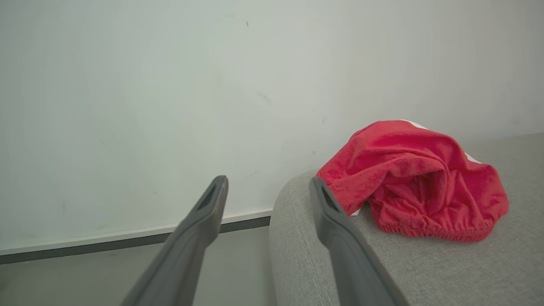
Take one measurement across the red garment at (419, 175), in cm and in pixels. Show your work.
Physical size ≈ 11.2 cm
Edge pixels: (394, 232), (439, 133)
Apparent size = √((439 − 394)² + (232 − 133)²) = 109 px
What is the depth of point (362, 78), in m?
0.531
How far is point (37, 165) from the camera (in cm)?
51.9
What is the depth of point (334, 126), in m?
0.583
